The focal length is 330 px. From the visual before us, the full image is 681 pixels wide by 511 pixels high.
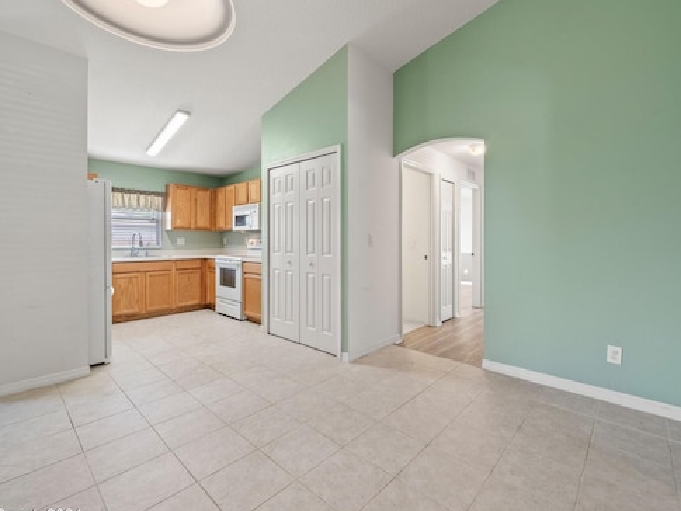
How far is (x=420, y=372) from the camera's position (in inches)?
121

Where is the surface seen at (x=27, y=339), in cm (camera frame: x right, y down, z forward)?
(-254, 67, 266)

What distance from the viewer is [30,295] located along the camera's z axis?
2.67 m

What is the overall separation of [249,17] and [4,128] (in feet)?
6.96

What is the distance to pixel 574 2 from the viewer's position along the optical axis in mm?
2591

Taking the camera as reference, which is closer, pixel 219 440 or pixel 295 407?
pixel 219 440

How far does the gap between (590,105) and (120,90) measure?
444 cm

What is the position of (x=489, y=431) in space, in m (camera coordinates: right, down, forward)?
(0.95, 1.12, 2.16)

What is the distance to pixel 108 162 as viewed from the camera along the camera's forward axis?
17.1 feet

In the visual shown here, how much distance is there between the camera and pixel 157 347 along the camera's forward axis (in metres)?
3.71

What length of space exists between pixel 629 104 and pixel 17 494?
4.40m

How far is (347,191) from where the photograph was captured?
3.30 m

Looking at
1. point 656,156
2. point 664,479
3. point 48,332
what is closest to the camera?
point 664,479

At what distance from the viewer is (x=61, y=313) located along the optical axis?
2.82 metres

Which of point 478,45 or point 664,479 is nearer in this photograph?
point 664,479

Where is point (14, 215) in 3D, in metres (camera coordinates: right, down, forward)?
(-2.58, -0.32, 2.56)

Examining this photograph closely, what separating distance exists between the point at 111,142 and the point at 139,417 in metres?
3.95

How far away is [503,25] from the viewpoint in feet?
9.62

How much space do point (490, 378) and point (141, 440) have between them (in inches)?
107

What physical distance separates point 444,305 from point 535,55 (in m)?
3.25

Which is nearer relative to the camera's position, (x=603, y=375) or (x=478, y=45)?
(x=603, y=375)

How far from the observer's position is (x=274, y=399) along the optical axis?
2.56m

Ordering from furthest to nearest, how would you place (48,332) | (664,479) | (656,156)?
(48,332), (656,156), (664,479)
